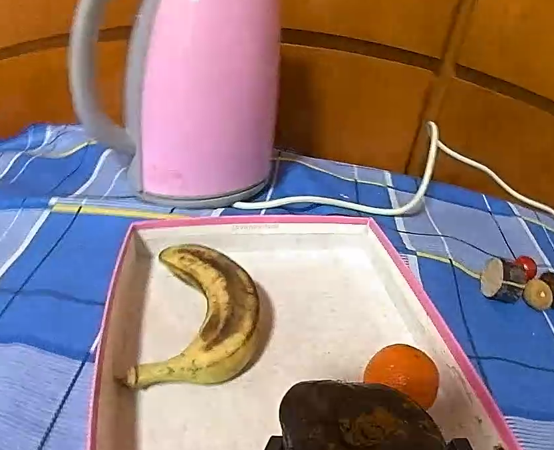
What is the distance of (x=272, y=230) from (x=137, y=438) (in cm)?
18.1

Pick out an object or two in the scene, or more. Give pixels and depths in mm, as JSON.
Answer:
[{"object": "small round orange", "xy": [402, 373], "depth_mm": 178}]

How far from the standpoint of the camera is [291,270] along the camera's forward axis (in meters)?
0.299

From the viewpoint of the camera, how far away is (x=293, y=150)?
546 millimetres

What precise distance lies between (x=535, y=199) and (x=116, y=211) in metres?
0.551

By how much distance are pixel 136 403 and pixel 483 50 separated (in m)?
0.527

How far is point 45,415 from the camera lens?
180mm

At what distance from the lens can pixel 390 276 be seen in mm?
278

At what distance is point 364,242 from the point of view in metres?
0.317

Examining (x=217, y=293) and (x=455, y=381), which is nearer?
(x=455, y=381)

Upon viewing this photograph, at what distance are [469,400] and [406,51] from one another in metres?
0.435

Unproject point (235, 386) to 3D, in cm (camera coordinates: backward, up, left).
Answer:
(-20.4, -8.3, 2.4)

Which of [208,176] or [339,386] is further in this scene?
[208,176]

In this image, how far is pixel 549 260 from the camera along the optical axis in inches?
15.02

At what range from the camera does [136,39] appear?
30.6 centimetres

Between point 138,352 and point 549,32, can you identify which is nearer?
point 138,352

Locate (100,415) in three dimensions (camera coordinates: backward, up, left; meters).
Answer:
(-0.160, -0.078, 0.085)

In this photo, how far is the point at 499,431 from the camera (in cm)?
15.5
